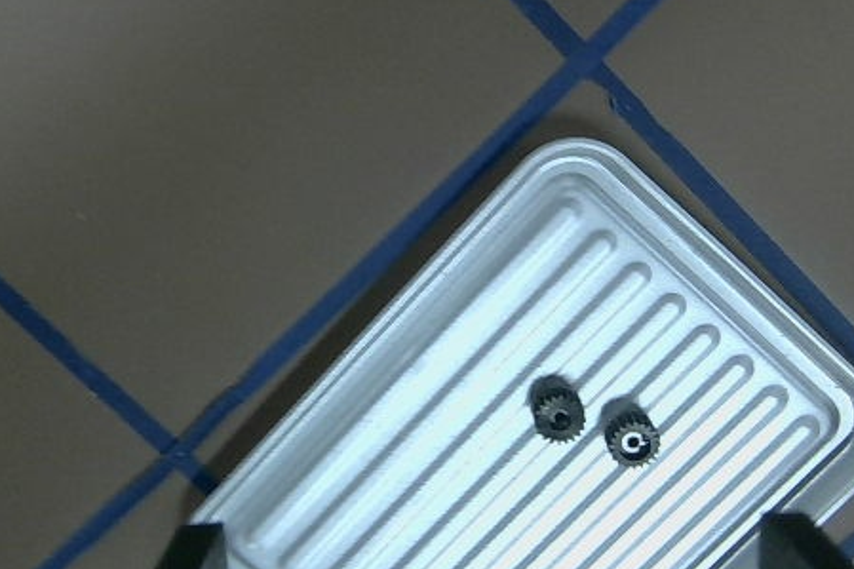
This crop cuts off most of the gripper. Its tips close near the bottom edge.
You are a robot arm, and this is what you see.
- Which way should I jog the tool to line it up with the gear at x=632, y=438, left or right? Answer in a sentence.
- For alignment with the gear at x=632, y=438, the direction of travel is right.
- What's the depth of the gear at x=632, y=438 in this frame? Answer in a sentence.
- From the lens, the gear at x=632, y=438 is about 374 mm away.
